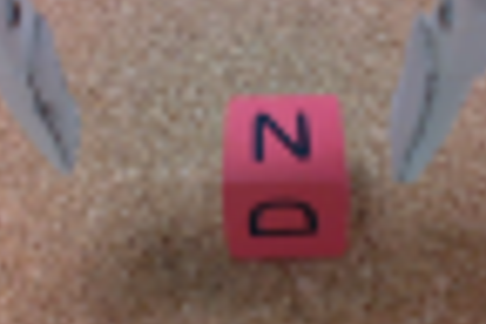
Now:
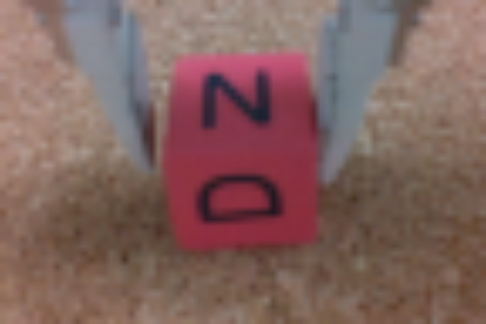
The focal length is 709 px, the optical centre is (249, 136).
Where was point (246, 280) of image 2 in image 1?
[271, 284]
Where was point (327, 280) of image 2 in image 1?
[338, 285]
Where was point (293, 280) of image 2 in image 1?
[311, 285]
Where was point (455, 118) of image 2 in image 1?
[450, 146]
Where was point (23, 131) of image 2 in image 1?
[80, 154]
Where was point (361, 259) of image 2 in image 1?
[367, 269]
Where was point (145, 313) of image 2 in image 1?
[188, 311]
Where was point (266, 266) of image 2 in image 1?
[288, 274]
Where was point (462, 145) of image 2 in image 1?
[455, 170]
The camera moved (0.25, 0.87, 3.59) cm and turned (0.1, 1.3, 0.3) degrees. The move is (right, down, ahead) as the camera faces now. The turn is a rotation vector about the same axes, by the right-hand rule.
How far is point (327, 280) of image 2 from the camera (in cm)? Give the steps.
In image 1: (338, 285)
Lens distortion: small
Corrected for the turn = (338, 285) rotated by (-0.1, -1.3, -0.3) degrees = (323, 285)
Shift in y = 285 − 280 = 5 px, too small to triangulate
Depth by eye ≈ 17.2 cm
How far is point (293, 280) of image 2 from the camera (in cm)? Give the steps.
In image 1: (311, 285)
Lens distortion: small
Corrected for the turn = (311, 285) rotated by (-0.1, -1.3, -0.3) degrees = (296, 286)
Shift in y = 286 − 280 = 6 px, too small to triangulate
Depth by eye ≈ 17.2 cm
